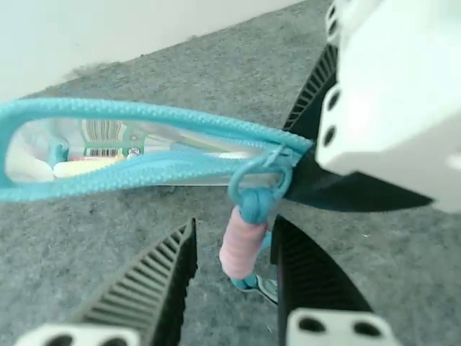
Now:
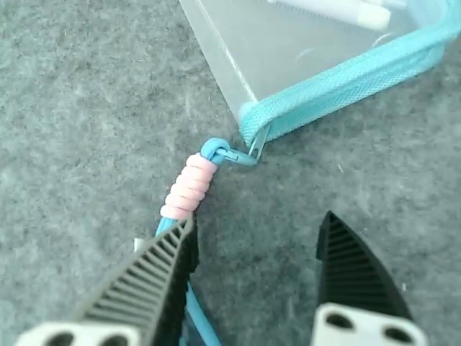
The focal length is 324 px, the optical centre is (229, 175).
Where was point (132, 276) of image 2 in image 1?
on the gripper
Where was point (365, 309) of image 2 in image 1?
on the gripper
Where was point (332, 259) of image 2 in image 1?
on the gripper
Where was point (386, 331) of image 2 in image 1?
on the gripper
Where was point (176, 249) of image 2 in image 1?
on the gripper
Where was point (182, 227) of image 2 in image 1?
on the gripper
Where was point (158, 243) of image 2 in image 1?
on the gripper
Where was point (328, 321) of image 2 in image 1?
on the gripper
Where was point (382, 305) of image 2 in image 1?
on the gripper
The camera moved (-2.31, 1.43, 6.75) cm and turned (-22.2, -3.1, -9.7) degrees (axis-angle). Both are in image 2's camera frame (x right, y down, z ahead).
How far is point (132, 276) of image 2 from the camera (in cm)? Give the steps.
In image 1: it moves with the camera, so can't triangulate
Estimated depth ≈ 9.3 cm
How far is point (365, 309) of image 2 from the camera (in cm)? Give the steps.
In image 1: it moves with the camera, so can't triangulate
Estimated depth ≈ 8.3 cm
